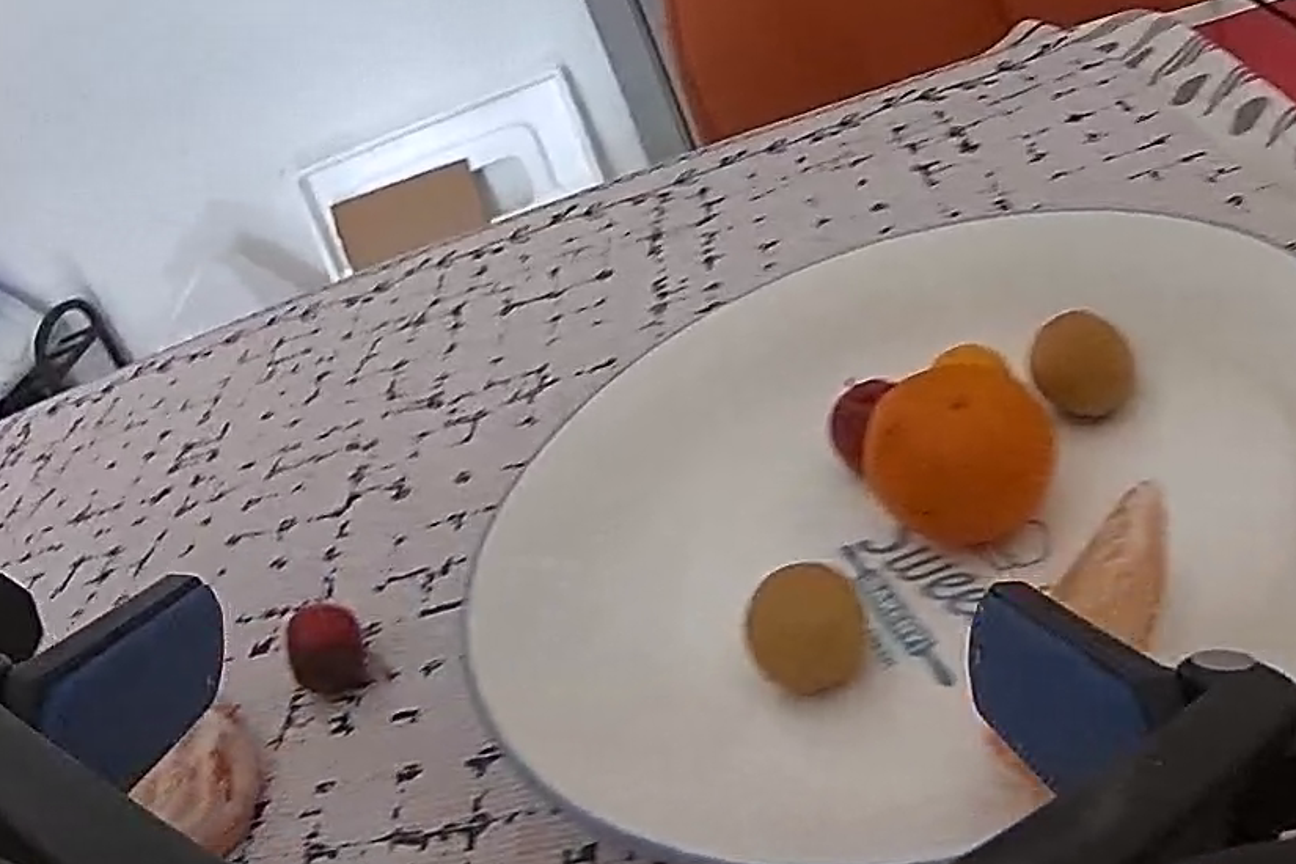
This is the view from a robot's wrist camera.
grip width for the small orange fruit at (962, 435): 40 mm.
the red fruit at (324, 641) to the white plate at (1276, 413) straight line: 239 mm.
